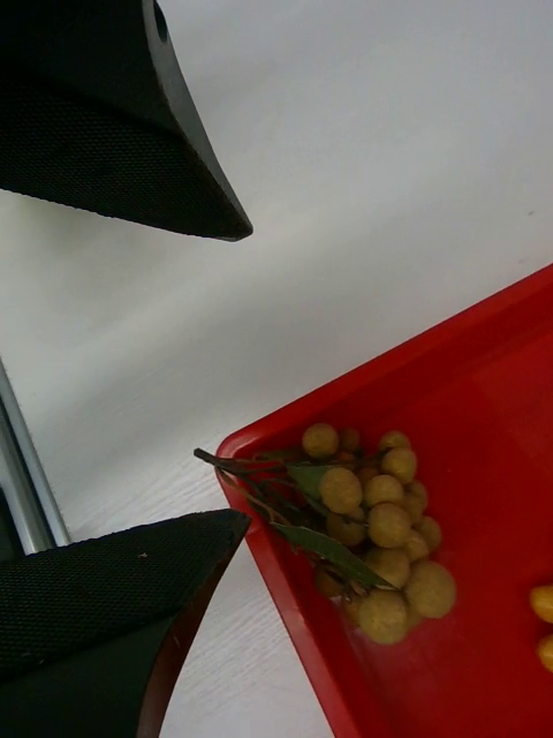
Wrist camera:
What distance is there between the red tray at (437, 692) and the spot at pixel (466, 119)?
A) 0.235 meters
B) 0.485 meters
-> B) 0.485 meters
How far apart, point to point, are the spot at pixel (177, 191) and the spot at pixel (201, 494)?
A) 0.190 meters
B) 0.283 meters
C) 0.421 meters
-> B) 0.283 meters
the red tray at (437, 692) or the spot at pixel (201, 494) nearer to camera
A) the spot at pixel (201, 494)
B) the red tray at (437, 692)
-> B) the red tray at (437, 692)
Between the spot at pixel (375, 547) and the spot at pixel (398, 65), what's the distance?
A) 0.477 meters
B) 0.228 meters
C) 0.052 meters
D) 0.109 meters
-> A) 0.477 meters
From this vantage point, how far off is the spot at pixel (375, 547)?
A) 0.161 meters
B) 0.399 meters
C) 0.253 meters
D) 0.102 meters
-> C) 0.253 meters
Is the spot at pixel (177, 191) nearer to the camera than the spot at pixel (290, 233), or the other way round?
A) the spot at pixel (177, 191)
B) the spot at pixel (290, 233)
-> A) the spot at pixel (177, 191)
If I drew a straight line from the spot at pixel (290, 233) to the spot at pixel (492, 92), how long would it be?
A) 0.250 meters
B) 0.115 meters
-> A) 0.250 meters
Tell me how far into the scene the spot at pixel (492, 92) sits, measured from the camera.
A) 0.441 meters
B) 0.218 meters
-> A) 0.441 meters
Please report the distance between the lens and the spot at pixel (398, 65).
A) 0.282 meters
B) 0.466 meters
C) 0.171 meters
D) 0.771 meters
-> B) 0.466 meters
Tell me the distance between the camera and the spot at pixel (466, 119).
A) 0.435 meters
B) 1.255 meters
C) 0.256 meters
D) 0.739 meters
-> A) 0.435 meters
